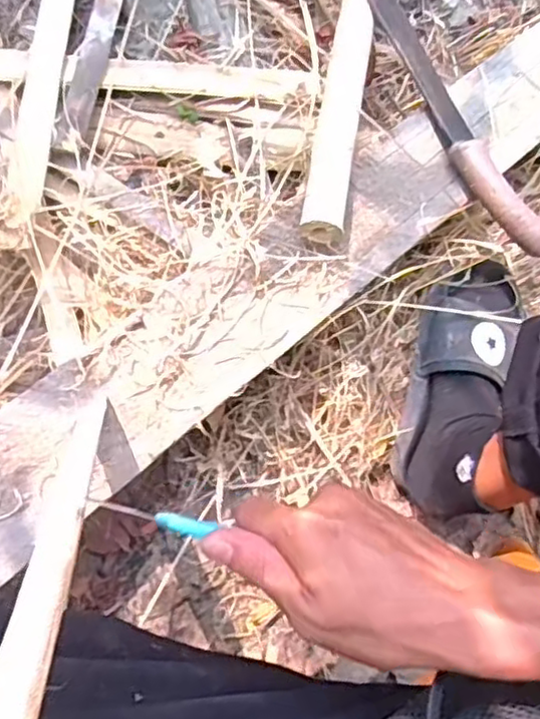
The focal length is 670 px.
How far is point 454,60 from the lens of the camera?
745 millimetres

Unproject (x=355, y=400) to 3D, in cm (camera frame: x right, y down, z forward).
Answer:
(8.6, 4.1, 67.5)

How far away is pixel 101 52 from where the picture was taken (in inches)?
27.76

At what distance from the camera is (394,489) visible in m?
0.73

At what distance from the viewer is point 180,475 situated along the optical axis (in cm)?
68.8

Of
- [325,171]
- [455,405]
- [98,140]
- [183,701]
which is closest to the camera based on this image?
[183,701]

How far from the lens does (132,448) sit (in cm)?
55.8

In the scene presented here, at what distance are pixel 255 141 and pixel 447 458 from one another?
1.259 feet

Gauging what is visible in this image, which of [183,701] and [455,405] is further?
[455,405]

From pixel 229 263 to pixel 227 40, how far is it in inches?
12.77

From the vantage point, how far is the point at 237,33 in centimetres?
74.0

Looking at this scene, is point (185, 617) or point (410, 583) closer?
point (410, 583)

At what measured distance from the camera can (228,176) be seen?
0.71 metres

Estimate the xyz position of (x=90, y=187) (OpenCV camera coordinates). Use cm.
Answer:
(-18.6, -18.0, 68.9)

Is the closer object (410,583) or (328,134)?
(410,583)

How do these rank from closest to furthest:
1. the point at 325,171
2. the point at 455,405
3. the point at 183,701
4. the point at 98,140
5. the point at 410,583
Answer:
the point at 410,583 → the point at 183,701 → the point at 325,171 → the point at 455,405 → the point at 98,140

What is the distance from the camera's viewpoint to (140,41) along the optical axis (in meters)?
0.74

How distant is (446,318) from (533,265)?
0.445ft

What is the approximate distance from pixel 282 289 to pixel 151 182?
0.23 m

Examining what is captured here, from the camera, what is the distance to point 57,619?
254 mm

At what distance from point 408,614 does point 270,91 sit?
59.0cm

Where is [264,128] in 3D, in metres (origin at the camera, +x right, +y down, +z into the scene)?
(-0.006, -0.251, 0.712)

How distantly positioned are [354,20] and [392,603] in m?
0.56
